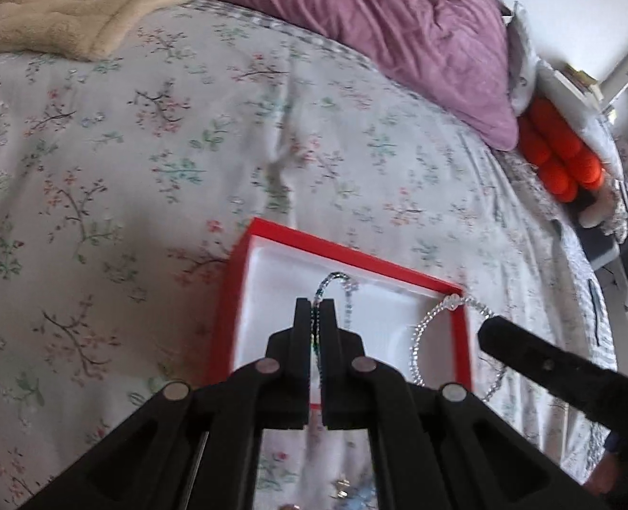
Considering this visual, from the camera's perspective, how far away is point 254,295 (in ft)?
0.504

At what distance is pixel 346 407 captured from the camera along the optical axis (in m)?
0.068

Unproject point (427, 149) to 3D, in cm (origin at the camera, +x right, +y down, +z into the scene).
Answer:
(14.8, -13.6, 34.4)

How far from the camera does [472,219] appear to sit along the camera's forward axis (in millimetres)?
368

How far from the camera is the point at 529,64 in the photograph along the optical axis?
1.755 ft

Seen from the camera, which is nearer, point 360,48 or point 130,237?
point 130,237

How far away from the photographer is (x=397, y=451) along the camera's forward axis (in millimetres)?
49

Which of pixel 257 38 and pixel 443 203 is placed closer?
pixel 257 38

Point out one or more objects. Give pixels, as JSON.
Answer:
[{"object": "red box", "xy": [230, 297]}, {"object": "dark green beaded bracelet", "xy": [326, 290]}]

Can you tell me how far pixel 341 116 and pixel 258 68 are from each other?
0.100 metres

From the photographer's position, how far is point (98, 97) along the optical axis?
0.178 meters

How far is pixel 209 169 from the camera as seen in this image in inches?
8.47

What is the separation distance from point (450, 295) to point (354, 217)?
0.366 ft

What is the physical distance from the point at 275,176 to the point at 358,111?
13.6 centimetres

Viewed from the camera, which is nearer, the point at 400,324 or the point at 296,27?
the point at 400,324

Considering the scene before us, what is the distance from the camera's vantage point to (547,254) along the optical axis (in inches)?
17.67

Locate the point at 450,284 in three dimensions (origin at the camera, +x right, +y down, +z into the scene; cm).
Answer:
(10.7, 2.4, 21.3)

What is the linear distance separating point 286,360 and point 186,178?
0.169 m
